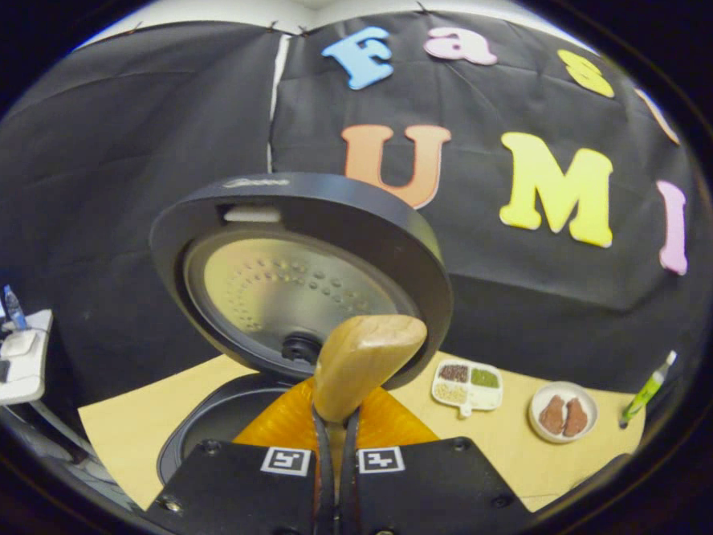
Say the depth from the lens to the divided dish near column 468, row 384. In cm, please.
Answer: 46.8 cm, roughly.
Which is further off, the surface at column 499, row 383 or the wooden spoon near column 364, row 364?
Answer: The more distant is the surface at column 499, row 383.
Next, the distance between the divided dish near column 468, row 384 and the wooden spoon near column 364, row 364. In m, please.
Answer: Around 0.516 m.
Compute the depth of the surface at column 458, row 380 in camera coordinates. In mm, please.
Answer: Roughly 482 mm from the viewpoint.
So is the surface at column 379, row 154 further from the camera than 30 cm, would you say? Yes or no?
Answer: Yes
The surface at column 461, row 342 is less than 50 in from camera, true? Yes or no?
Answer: Yes
